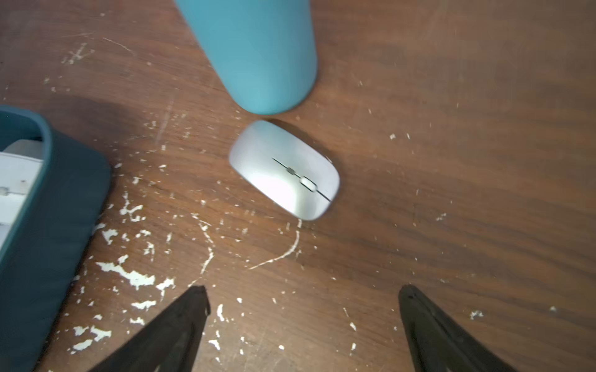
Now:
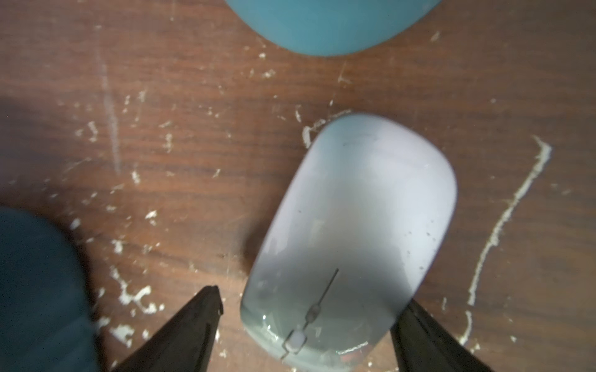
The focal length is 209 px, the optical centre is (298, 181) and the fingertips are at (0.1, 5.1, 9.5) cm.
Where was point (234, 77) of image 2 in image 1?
[224, 116]
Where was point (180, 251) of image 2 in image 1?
[169, 186]
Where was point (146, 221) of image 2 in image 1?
[158, 168]
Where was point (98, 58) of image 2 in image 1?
[171, 98]
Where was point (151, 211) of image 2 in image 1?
[163, 164]
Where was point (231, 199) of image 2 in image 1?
[205, 164]
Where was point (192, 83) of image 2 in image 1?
[206, 115]
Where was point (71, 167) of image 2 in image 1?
[132, 138]
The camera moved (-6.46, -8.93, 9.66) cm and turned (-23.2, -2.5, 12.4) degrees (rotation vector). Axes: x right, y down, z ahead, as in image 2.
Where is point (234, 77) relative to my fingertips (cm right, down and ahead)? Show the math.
Match in image 1: (224, 116)
Lens distortion: small, but non-square pixels can throw off triangulation
Estimated depth ≈ 9.3 cm
Right of the camera ≈ -2.8 cm
Down from the camera ≈ -4.3 cm
From the fingertips = (right, down, depth) − fingertips = (-2.8, -4.3, 9.3) − (0.1, 5.1, 9.5) = (-2.9, -9.4, -0.2) cm
Would the fingertips close on that exact spot? no
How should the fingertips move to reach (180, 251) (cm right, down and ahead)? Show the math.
Match in image 1: (169, 186)
Lens distortion: small
Without the rotation = (169, 186) rotated by (23.2, 2.5, -12.4) degrees = (170, 128)
Shift in y = 128 − 251 = -123 px
Pixels from centre = 128 − 181 = -53 px
Depth = (focal length × move down − pixels from centre × move ahead) ÷ shift = (209 × (-8.93) − (-53) × 9.66) ÷ (-123) = (-1866.37 − (-511.98)) ÷ (-123) = -1354.39 ÷ (-123) = 11.0 cm
Right of the camera ≈ -6.2 cm
Down from the camera ≈ 3.5 cm
From the fingertips = (right, down, depth) − fingertips = (-6.2, 3.5, 11.0) − (0.1, 5.1, 9.5) = (-6.3, -1.6, 1.5) cm
Would the fingertips close on that exact spot? no
